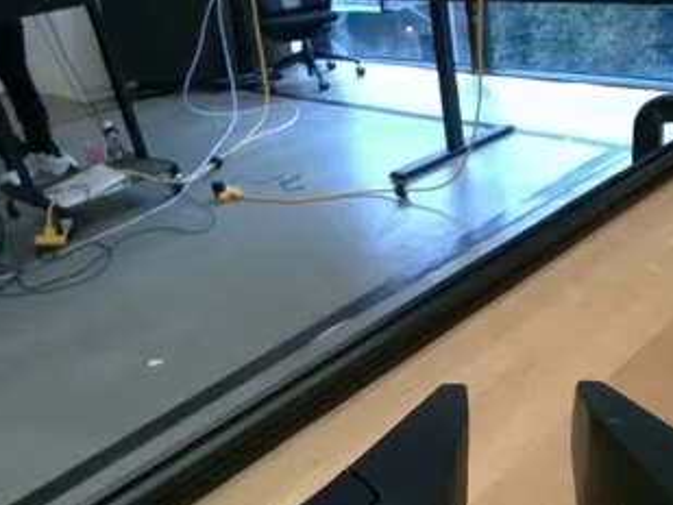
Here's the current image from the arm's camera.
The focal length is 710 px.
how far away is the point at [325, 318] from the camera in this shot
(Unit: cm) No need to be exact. 203 centimetres.
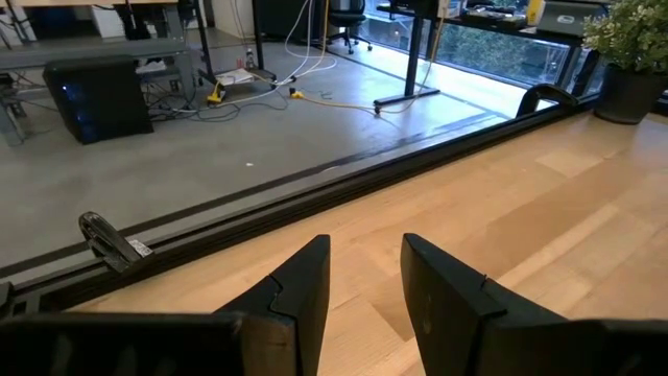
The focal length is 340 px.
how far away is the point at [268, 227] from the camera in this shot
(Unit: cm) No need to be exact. 29 centimetres.
